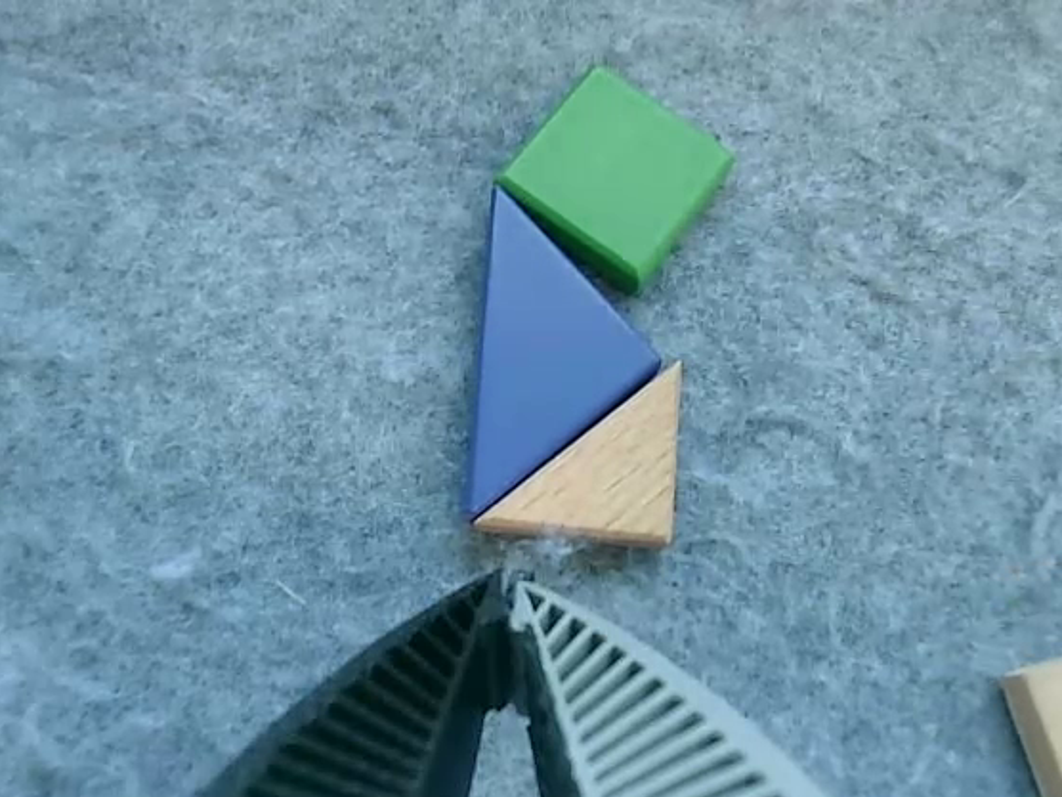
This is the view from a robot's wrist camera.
The width across the green square located at (617, 176) works out to 3.2 cm.
The actual distance between the wooden triangle located at (608, 478) and the dark blue triangle located at (545, 364) is close to 2.3 cm.
From the look of it, the dark blue triangle located at (545, 364) is 15.0 cm from the camera.
